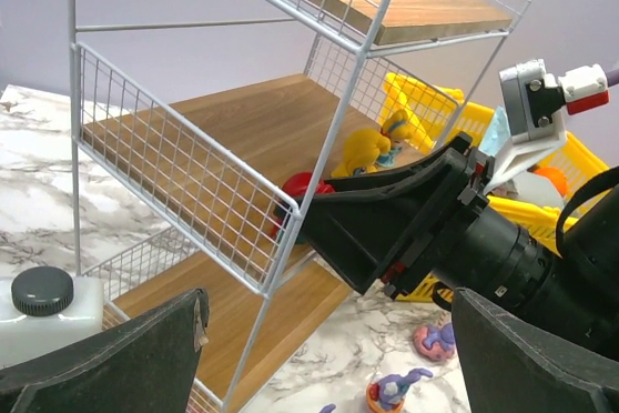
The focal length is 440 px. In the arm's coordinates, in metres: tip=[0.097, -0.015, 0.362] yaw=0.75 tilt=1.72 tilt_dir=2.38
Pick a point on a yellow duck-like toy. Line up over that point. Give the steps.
Yellow duck-like toy: at (364, 144)
Going straight down, the gripper lands: below the image
Gap right in the image ≈ 0.043 m
Gap up in the image ≈ 0.229 m
Image right, in the arm's axes = (cos(yaw), sin(yaw)) = (cos(0.75), sin(0.75)) = (0.732, 0.682)
Image up, in the arm's axes = (-sin(yaw), cos(yaw)) = (-0.682, 0.732)
Move = gap right × image right + gap up × image up = 0.043 × (0.732, 0.682) + 0.229 × (-0.682, 0.732) = (-0.125, 0.197) m
Target = tip + move = (0.097, -0.015) + (-0.125, 0.197) = (-0.028, 0.182) m
Length of the move = √((-0.125)² + 0.197²) = 0.233 m
Lined up already (within 0.02 m)? 0.233 ≥ 0.02, so no
